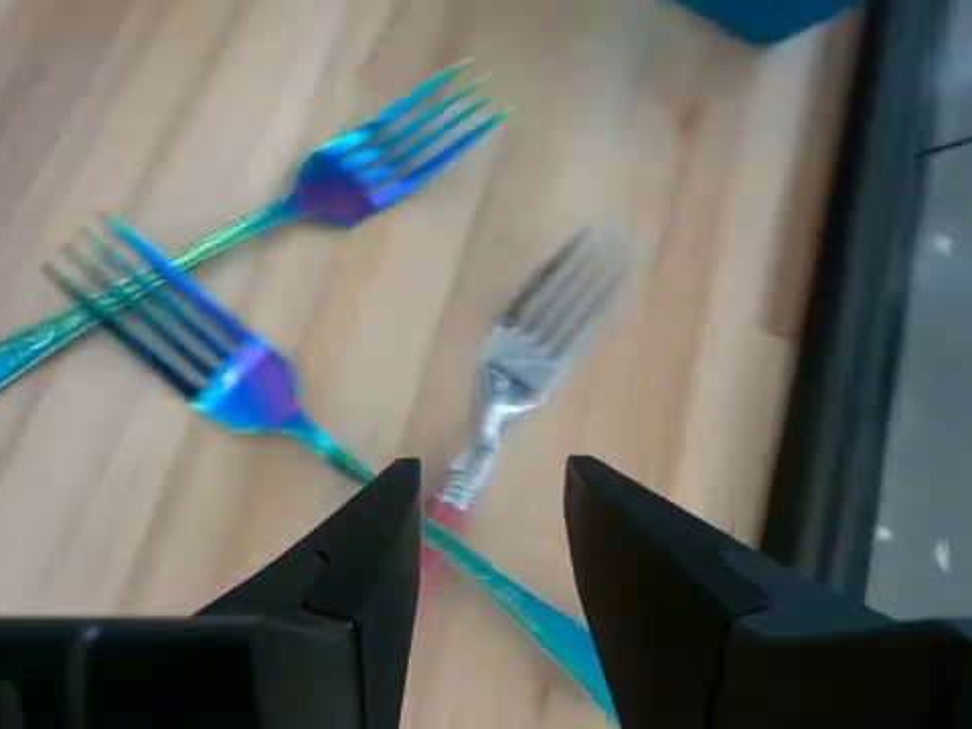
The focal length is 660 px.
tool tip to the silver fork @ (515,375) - 3.9 inches
